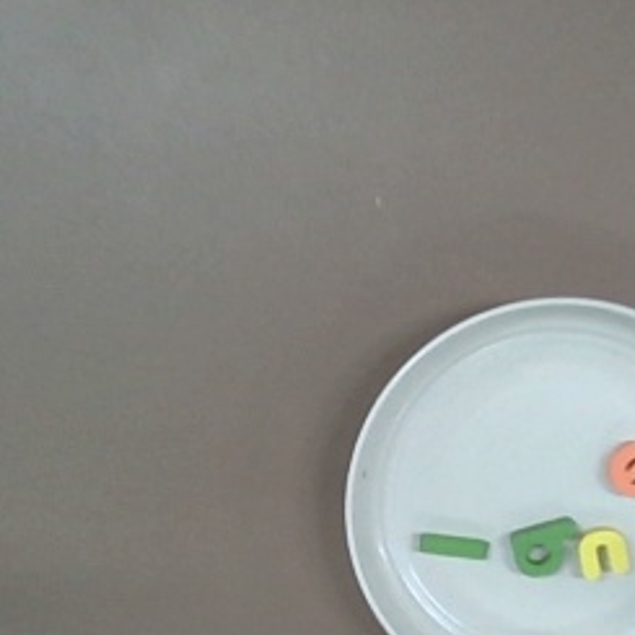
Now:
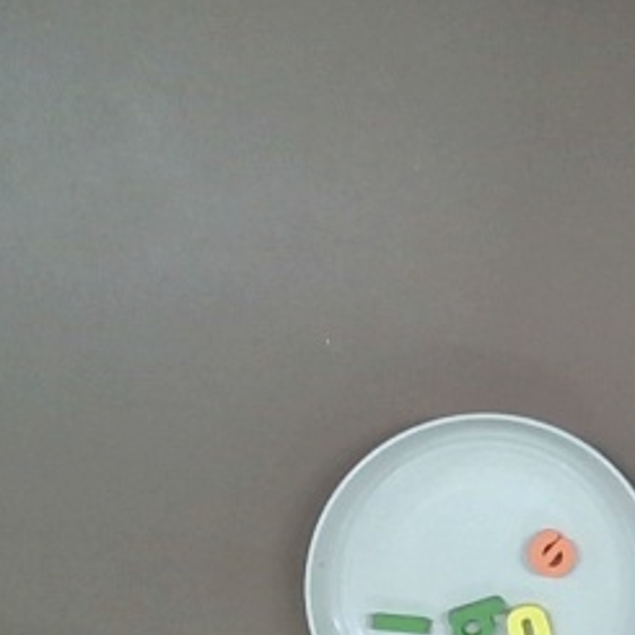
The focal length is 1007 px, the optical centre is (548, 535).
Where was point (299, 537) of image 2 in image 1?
[336, 441]
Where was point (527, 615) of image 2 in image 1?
[602, 541]
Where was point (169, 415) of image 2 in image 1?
[178, 285]
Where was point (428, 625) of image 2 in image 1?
[486, 550]
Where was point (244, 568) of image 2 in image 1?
[267, 476]
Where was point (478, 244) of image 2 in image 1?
[567, 89]
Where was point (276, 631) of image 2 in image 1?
[302, 551]
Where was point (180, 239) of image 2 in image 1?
[196, 61]
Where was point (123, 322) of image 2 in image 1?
[121, 164]
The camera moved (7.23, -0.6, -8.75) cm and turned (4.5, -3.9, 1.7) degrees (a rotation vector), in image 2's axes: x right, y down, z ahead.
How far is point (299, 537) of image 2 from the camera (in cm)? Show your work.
In image 1: (336, 441)
Lens distortion: small
With the camera's turn undone = (336, 441) rotated by (-4.5, 3.9, -1.7) degrees = (406, 526)
Disparity in x = 406 - 299 = 107 px
Pixels from centre = 406 - 548 = -142 px
Depth = (focal length · move right - pixels from centre · move ahead) / disparity = (1007 · 7.23 - (-142) · (-8.75)) / 107 = (7280.61 - 1242.5) / 107 = 6038.11 / 107 = 56.4 cm
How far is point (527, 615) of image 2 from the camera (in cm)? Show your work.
In image 1: (602, 541)
Lens distortion: small
With the camera's turn undone = (602, 541) rotated by (-4.5, 3.9, -1.7) degrees = (673, 618)
Disparity in x = 673 - 527 = 146 px
Pixels from centre = 673 - 548 = 125 px
Depth = (focal length · move right - pixels from centre · move ahead) / disparity = (1007 · 7.23 - 125 · (-8.75)) / 146 = (7280.61 - (-1093.75)) / 146 = 8374.36 / 146 = 57.4 cm
